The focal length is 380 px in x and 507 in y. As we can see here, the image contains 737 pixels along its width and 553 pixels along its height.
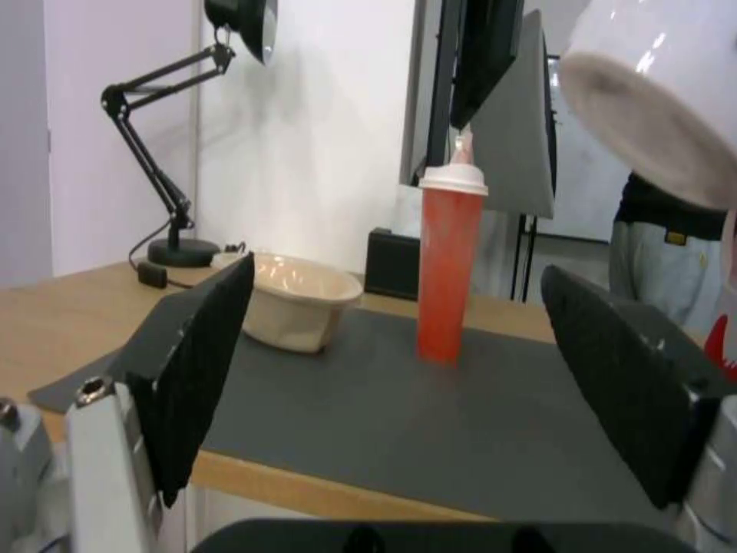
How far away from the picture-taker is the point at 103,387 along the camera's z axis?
7.4 cm

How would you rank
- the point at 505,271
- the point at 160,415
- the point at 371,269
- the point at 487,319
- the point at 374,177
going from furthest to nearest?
the point at 505,271 > the point at 374,177 > the point at 371,269 > the point at 487,319 > the point at 160,415

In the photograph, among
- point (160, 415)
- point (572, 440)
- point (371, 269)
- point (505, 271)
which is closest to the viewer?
point (160, 415)

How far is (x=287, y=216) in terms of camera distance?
0.953 meters

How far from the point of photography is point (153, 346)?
0.084 meters

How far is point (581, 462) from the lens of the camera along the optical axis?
330 millimetres

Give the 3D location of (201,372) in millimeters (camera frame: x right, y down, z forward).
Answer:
(-42, 18, 95)

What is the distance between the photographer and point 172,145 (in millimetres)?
942

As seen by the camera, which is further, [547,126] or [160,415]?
[547,126]

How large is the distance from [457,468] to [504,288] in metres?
2.798

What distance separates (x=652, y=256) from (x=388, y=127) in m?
0.882

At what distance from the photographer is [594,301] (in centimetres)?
10.1

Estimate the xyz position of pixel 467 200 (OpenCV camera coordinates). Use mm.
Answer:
(122, -69, 443)

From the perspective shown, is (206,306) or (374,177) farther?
(374,177)

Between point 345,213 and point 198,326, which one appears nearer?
point 198,326

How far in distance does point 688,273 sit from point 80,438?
4.610 ft

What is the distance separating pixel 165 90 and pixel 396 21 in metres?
0.521

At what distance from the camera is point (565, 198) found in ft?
8.523

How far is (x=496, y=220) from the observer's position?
286.2cm

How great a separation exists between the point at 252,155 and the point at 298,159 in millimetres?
121

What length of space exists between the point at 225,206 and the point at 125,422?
3.199 ft

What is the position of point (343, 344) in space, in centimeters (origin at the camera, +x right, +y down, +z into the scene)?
(-2.9, 6.9, 50.8)

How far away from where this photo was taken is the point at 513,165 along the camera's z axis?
1.857m
